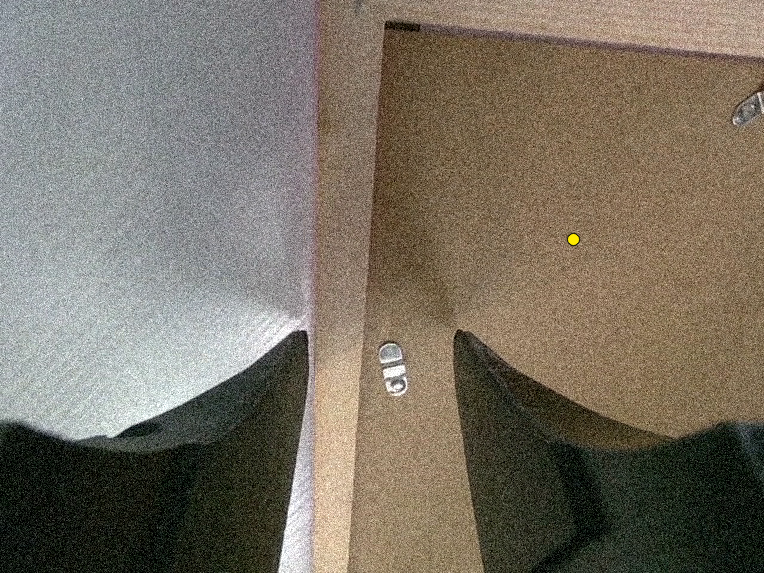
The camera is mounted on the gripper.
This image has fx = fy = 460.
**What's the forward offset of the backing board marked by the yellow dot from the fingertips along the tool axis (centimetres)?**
approx. 2.9 cm

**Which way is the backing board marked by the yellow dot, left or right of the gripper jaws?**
right

